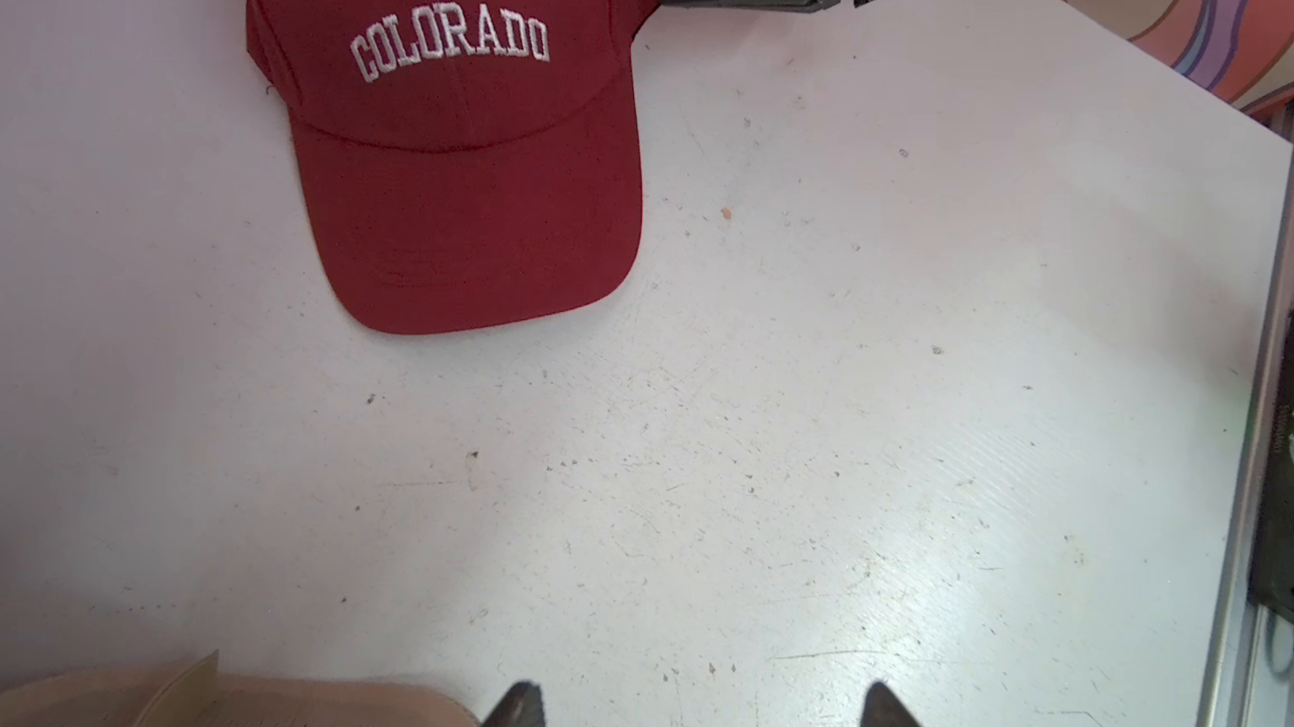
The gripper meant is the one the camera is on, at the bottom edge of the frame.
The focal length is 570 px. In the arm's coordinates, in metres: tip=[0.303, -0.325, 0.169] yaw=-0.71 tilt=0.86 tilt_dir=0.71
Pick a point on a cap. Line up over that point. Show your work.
Cap: pixel (442, 18)
Spot straight below the gripper: (632, 667)
Gap right in the image ≈ -0.092 m
Gap up in the image ≈ 0.231 m
Image right, in the arm's axes = (cos(yaw), sin(yaw)) = (cos(-0.71), sin(-0.71)) = (0.758, -0.652)
Image up, in the arm's axes = (-sin(yaw), cos(yaw)) = (0.652, 0.758)
Move = gap right · image right + gap up · image up = -0.092 · (0.758, -0.652) + 0.231 · (0.652, 0.758) = (0.081, 0.235) m
Goal = tip + move = (0.303, -0.325) + (0.081, 0.235) = (0.384, -0.090) m
Distance to move = √(0.081² + 0.235²) = 0.249 m
Already lined up (within 0.02 m)? 0.249 ≥ 0.02, so no
